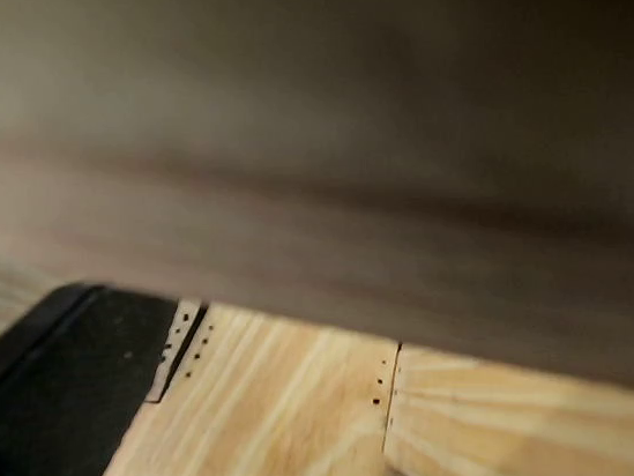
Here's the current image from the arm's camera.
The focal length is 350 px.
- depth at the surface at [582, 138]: 0.041 metres
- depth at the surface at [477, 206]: 0.048 metres
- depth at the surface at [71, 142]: 0.058 metres
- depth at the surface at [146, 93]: 0.051 metres
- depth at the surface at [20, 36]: 0.051 metres
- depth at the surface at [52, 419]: 0.056 metres
